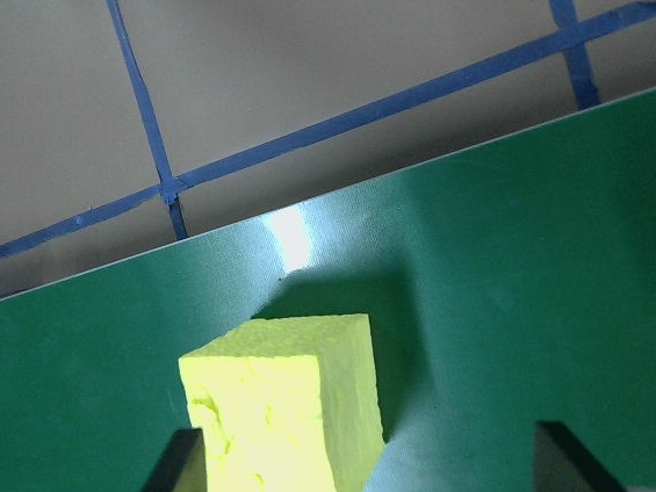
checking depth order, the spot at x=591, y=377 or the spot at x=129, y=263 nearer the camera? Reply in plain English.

From the camera's viewpoint, the closer of the spot at x=591, y=377 and the spot at x=129, y=263 is the spot at x=591, y=377.

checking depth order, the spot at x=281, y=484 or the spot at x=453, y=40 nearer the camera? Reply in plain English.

From the camera's viewpoint, the closer of the spot at x=281, y=484 and the spot at x=453, y=40 is the spot at x=281, y=484.

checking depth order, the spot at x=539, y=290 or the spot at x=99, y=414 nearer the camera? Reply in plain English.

From the camera's viewpoint, the closer of the spot at x=539, y=290 and the spot at x=99, y=414 is the spot at x=539, y=290.

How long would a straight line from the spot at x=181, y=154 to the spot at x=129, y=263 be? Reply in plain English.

The Euclidean distance from the spot at x=181, y=154 to the spot at x=129, y=263 measures 0.092 m.

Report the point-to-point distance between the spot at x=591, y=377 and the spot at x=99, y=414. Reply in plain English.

In the real scene, the spot at x=591, y=377 and the spot at x=99, y=414 are separated by 0.239 m, point to point.

